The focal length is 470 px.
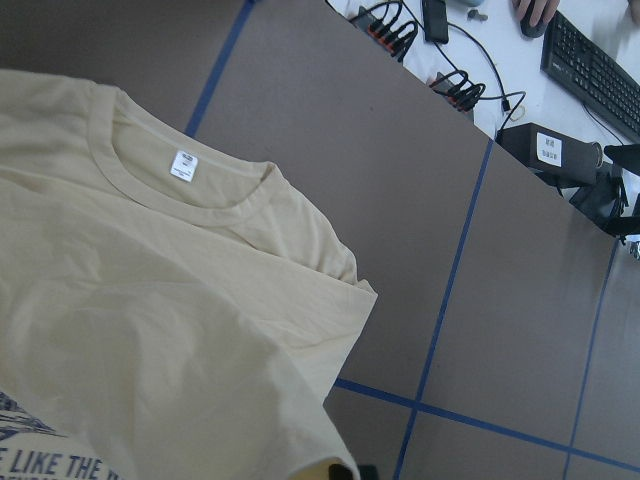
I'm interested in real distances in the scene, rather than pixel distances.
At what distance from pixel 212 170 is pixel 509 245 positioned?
0.48 metres

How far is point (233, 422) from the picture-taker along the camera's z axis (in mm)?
233

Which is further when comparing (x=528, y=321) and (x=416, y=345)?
(x=528, y=321)

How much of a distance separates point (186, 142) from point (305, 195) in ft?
0.46

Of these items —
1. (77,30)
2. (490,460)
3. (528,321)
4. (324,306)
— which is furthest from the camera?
(528,321)

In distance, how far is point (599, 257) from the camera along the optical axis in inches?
34.19

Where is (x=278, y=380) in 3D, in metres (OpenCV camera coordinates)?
(-0.022, 0.072, 0.242)

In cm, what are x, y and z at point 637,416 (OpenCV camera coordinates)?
(65.1, 35.7, 94.8)

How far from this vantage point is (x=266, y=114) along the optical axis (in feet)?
1.61

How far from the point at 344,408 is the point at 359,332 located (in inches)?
3.57

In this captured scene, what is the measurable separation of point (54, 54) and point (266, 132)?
199mm

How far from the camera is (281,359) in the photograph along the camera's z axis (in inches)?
10.10

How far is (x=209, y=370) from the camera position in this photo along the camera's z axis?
258 millimetres

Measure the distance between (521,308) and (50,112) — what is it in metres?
0.68

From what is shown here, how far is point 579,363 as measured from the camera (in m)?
0.82

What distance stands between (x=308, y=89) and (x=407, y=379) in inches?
14.80

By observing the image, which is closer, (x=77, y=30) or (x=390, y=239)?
(x=77, y=30)

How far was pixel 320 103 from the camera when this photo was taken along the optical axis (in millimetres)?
529

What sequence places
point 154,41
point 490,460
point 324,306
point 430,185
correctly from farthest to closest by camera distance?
point 490,460 → point 430,185 → point 324,306 → point 154,41

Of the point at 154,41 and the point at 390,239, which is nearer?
the point at 154,41

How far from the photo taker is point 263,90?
0.49 metres

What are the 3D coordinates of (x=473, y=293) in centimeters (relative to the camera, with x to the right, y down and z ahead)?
(22.0, 7.3, 67.0)

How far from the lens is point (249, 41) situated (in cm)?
48.1
